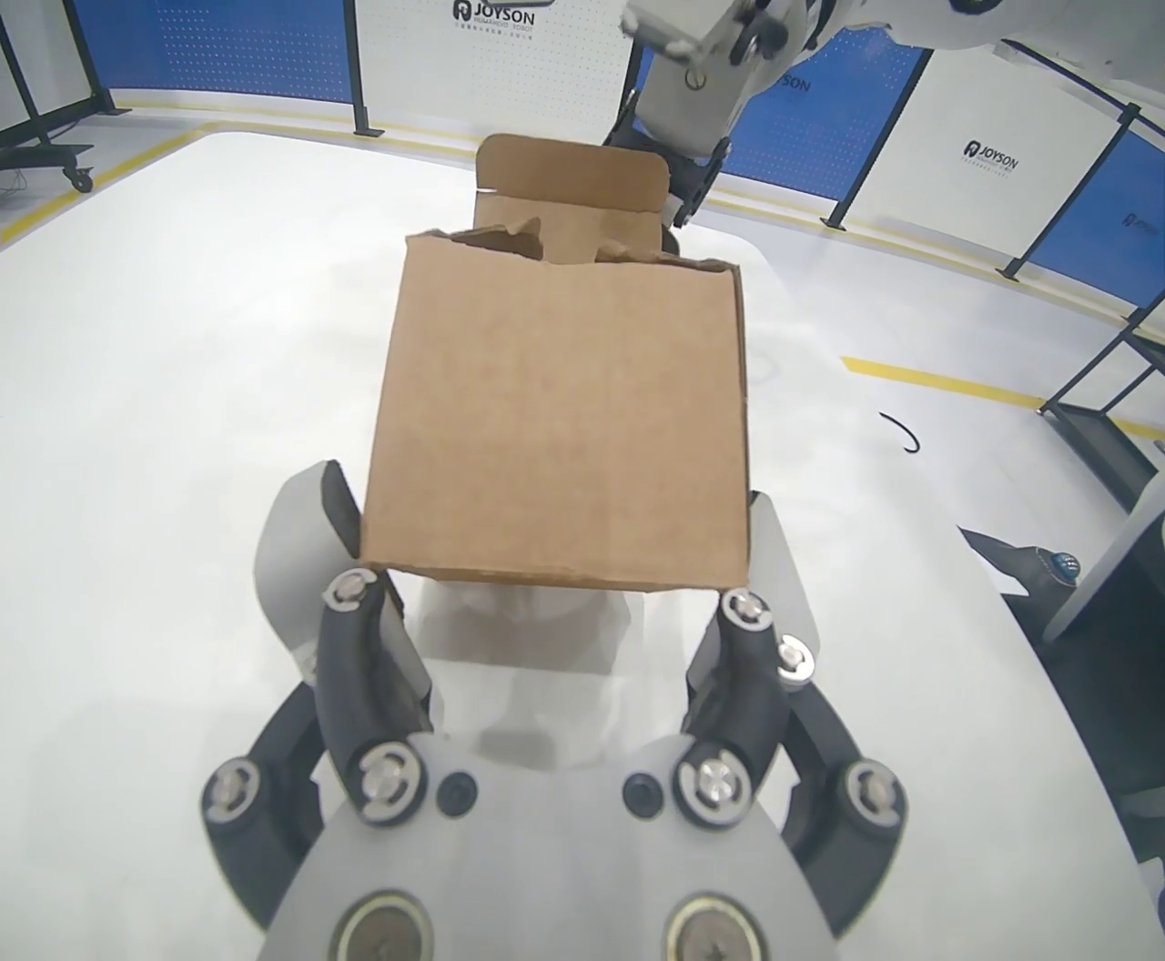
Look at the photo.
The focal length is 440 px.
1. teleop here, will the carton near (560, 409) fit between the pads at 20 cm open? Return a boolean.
True
